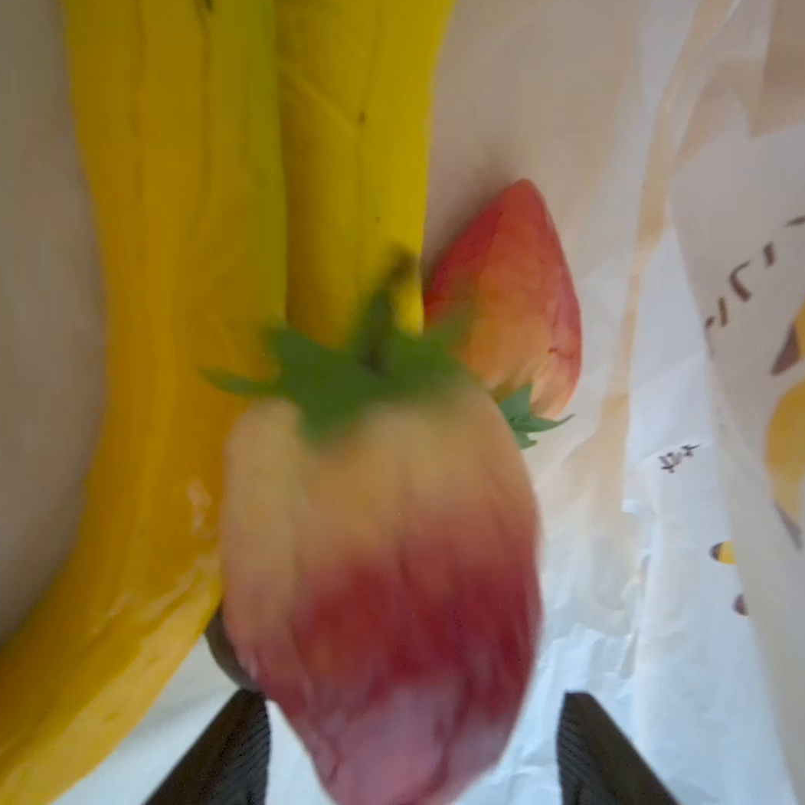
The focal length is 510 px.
gripper translation to the curved banana located at <170, 43>:
0.033 m to the left, 0.100 m up and 0.020 m forward.
gripper translation to the strawberry located at <364, 659>:
0.007 m to the left, 0.033 m up and 0.015 m back.
